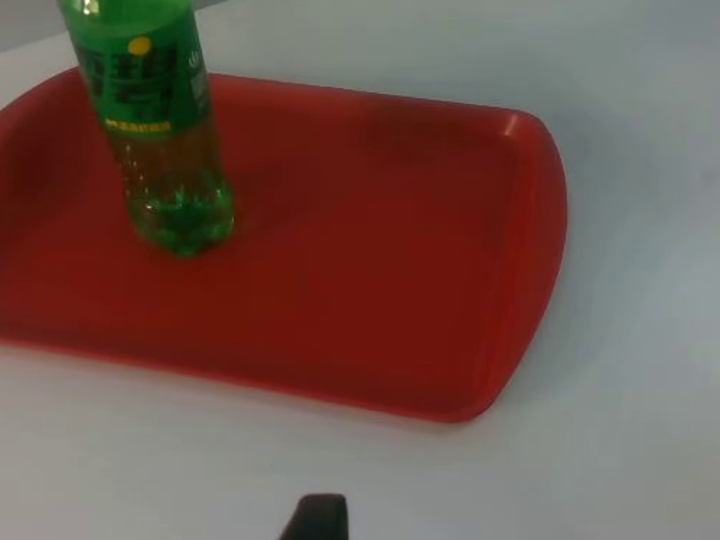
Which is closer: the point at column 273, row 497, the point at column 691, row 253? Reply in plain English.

Of the point at column 273, row 497 and the point at column 691, row 253, the shallower in depth is the point at column 273, row 497.

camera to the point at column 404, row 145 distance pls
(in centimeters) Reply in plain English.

Seen from the camera, the point at column 404, row 145 lies at a depth of 60.8 centimetres.

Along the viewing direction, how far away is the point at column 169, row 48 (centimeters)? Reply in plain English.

In this image, the depth of the point at column 169, row 48 is roughly 44.5 centimetres.

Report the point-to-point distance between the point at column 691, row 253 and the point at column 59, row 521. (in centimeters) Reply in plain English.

A string stretched from the point at column 691, row 253 to the point at column 59, row 521 would measure 38.4 centimetres.

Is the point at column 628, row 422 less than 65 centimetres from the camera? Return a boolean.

True

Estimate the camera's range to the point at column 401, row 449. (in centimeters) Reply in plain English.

The camera sees the point at column 401, row 449 at a depth of 44.9 centimetres.

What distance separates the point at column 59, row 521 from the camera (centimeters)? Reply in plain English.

Looking through the camera, the point at column 59, row 521 is about 43.0 centimetres away.

